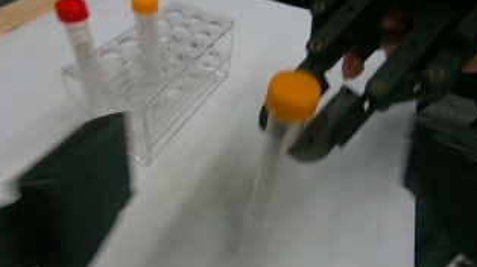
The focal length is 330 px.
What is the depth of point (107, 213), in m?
0.082
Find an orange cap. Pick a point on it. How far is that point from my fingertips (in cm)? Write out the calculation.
Where the fingertips would meet: at (265, 140), depth: about 11.4 cm
Orange cap: at (293, 93), depth: about 13.0 cm
Ahead = object depth - fingertip depth = 13.0 - 11.4 = 1.6 cm
Right of the fingertips: about 1.3 cm
Down from the fingertips: about -1.8 cm
Distance = sqrt(ahead^2 + right^2 + down^2) = sqrt(1.6^2 + 1.3^2 + (-1.8)^2) = 2.7 cm
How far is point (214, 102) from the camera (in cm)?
35.8
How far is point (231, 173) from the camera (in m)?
0.292
